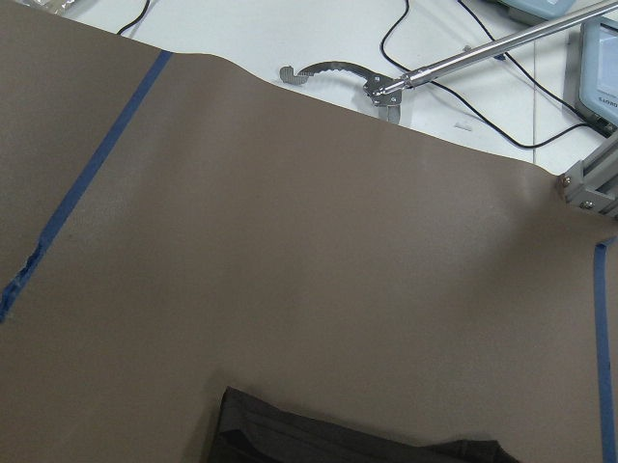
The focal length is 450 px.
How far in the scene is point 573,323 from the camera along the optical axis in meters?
0.336

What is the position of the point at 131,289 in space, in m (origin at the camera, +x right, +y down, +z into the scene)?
(-0.116, 0.036, 0.292)

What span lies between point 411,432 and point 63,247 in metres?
0.255

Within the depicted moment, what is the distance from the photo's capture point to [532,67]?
63.8 centimetres

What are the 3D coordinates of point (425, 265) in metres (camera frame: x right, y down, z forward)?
(0.087, 0.024, 0.338)

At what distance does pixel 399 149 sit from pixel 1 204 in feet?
0.995

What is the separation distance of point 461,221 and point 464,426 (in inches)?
6.12

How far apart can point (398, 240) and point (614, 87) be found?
47.9cm

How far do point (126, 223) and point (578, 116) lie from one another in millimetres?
589

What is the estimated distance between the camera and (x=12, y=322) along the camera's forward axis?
0.887 feet

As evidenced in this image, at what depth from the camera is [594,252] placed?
0.370 m

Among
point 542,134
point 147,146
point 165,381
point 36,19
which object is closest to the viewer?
point 165,381

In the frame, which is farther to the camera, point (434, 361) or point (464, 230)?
point (464, 230)

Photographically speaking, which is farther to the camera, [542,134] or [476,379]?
[542,134]

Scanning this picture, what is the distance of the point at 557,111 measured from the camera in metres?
0.602

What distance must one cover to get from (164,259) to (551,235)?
30.6cm

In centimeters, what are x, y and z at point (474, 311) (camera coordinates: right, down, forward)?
(12.0, 5.6, 32.7)

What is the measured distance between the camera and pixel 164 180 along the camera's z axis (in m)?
0.334

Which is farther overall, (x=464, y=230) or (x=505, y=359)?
(x=464, y=230)

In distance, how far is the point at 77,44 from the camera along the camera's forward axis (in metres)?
0.382

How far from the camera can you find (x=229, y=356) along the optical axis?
0.929 feet

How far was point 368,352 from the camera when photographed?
0.300m

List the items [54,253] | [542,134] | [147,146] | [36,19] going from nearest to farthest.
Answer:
[54,253], [147,146], [36,19], [542,134]
